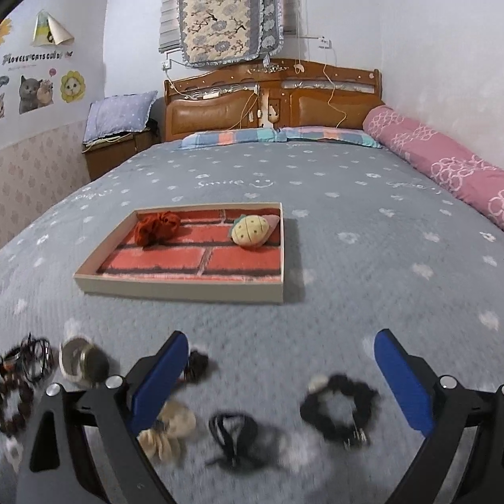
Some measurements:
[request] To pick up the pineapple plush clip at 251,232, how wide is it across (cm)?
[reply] The pineapple plush clip at 251,232: about 7.2 cm.
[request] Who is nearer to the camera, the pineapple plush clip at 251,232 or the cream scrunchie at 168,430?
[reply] That would be the cream scrunchie.
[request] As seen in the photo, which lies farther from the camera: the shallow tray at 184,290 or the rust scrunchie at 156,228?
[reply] The rust scrunchie is the more distant one.
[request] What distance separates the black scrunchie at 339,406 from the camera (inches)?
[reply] Estimated at 7.4 in.
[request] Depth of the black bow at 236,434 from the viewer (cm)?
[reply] Looks like 16.8 cm.
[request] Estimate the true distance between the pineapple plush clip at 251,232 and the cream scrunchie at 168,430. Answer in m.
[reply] Around 0.296 m, point to point.
